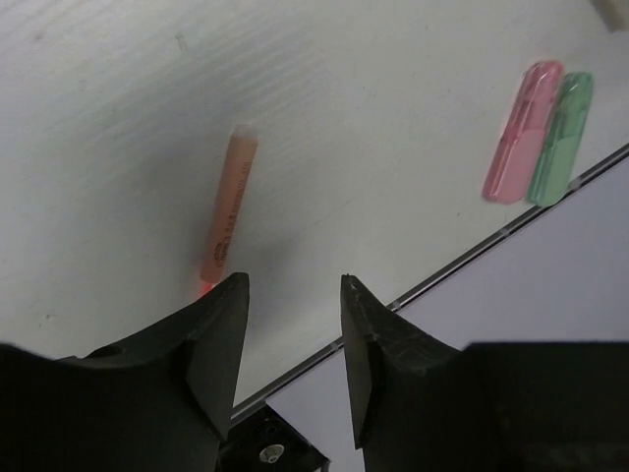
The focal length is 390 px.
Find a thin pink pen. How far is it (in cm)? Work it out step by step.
Location: (228, 216)
Endpoints: (214, 209), (237, 215)
Apparent size = sqrt((237 - 214)^2 + (215 - 209)^2) = 24 px
Actual size: about 1.1 cm
Distance from the camera = focal length * actual size / apparent size = 390 * 1.1 / 24 = 17.9 cm
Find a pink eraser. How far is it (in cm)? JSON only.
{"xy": [524, 131], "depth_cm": 22.7}
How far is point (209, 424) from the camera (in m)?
0.102
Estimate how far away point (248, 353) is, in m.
0.248
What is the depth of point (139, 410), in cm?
6.1
